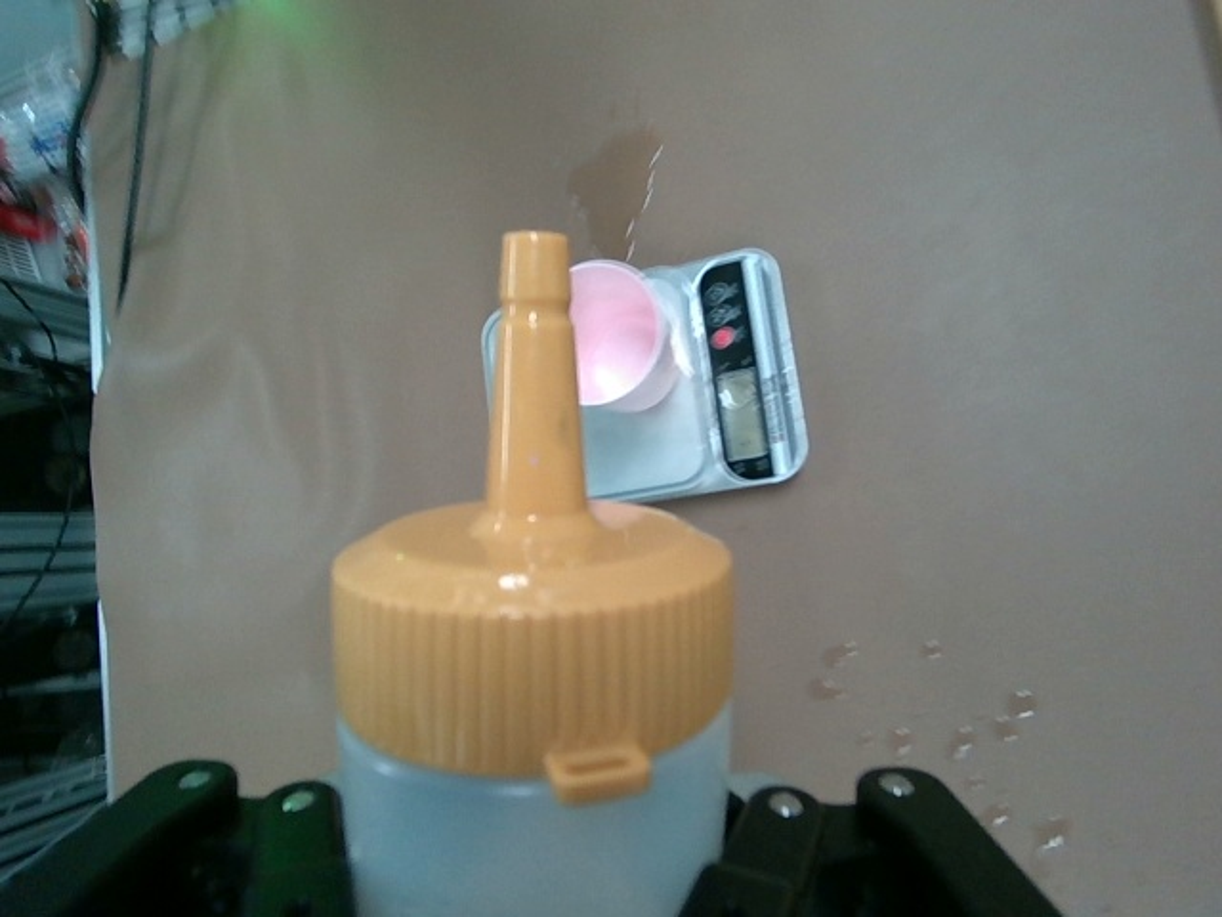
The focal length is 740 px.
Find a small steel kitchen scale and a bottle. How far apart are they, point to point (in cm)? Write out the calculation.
Small steel kitchen scale: pixel (728, 425), depth ~ 46.1 cm
Bottle: pixel (531, 635), depth ~ 7.9 cm
Gap across the image ~ 8.9 cm
Depth gap = 46.1 - 7.9 = 38.2 cm
Distance = sqrt(gap across the image**2 + depth gap**2) = sqrt(8.9**2 + 38.2**2) = 39.2 cm
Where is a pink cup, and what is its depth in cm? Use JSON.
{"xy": [621, 329], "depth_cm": 40.1}
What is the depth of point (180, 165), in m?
0.66
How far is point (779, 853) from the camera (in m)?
0.10
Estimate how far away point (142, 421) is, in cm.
65.0
